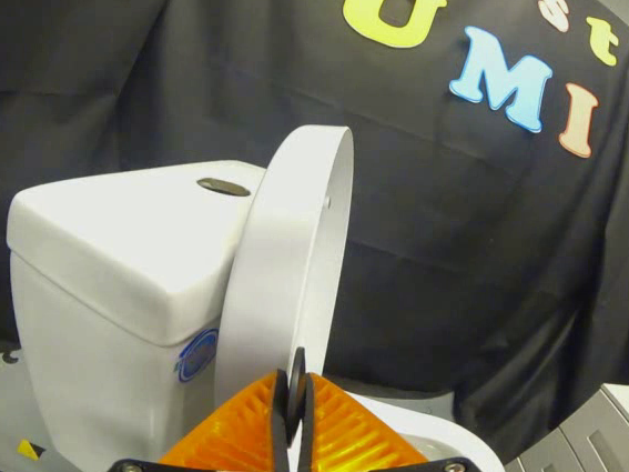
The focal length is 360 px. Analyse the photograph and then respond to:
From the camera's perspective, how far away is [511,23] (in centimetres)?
93.4

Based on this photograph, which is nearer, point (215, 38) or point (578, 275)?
point (215, 38)

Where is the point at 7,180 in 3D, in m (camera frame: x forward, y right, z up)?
(0.609, -0.708, 0.142)

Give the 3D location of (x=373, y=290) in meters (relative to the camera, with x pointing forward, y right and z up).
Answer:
(1.026, 0.169, -0.179)

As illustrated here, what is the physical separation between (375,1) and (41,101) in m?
1.000

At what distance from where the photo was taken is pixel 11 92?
1.722ft

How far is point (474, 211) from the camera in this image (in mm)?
1010

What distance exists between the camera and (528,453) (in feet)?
1.680

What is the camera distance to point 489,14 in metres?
0.927

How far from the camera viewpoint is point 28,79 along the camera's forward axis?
548 mm

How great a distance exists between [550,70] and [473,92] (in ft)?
1.308

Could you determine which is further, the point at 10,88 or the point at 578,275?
the point at 578,275

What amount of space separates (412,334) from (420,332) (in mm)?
30

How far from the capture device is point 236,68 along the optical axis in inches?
34.60

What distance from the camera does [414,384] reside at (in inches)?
44.59

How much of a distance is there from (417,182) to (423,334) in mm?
540

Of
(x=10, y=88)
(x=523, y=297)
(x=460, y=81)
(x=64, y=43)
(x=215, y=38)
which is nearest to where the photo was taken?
(x=10, y=88)
